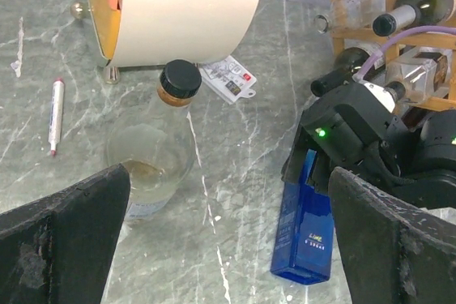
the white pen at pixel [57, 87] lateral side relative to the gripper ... left
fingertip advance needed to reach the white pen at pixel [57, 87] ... 25.4 cm
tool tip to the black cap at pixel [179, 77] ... 11.4 cm
